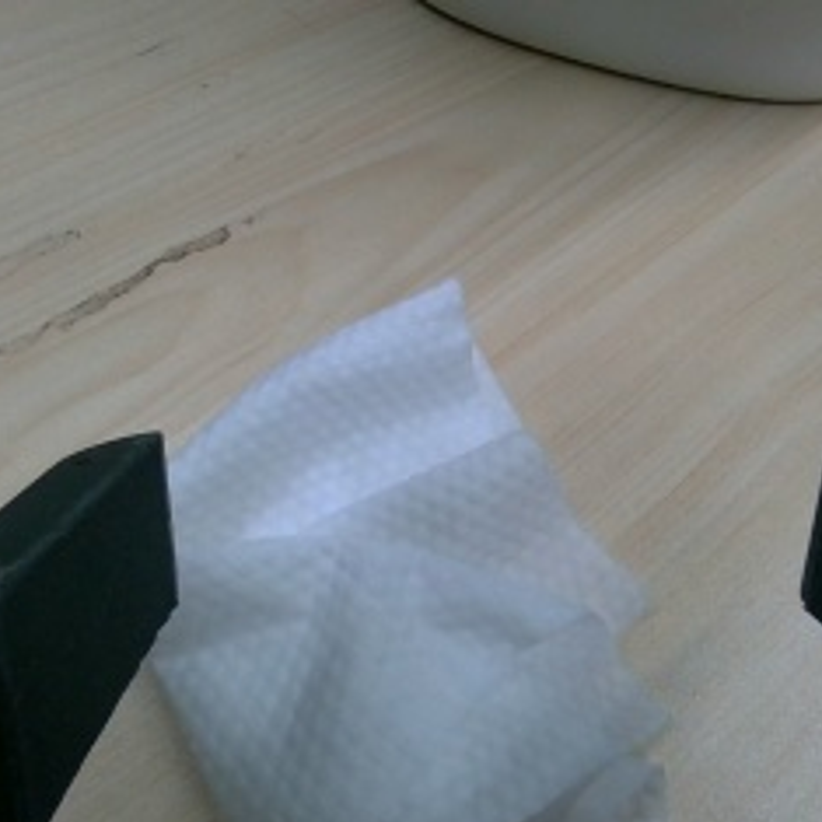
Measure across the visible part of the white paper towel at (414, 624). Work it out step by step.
Actual span ≈ 8.3 cm
Endpoints: (187, 728), (594, 542)
Span in pixels = √((594 - 187)² + (728 - 542)²) = 447 px
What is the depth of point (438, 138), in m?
0.213
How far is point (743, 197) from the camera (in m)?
0.206
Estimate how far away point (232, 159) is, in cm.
20.7
